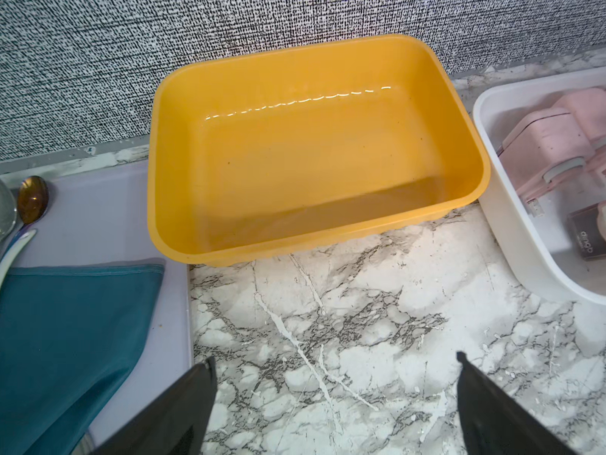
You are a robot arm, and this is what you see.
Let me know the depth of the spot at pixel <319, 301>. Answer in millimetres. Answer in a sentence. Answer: The camera is separated from the spot at pixel <319, 301> by 278 mm.
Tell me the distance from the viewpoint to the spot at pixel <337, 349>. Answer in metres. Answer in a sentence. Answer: The spot at pixel <337, 349> is at a depth of 0.259 m.
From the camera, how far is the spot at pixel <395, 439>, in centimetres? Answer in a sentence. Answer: The spot at pixel <395, 439> has a depth from the camera of 22.7 cm.
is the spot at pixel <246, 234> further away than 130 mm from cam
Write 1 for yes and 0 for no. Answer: 1
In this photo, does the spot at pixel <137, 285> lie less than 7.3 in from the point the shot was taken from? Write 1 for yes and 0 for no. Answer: 0
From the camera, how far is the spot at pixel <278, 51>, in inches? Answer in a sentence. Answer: From the lens, the spot at pixel <278, 51> is about 13.0 in away.
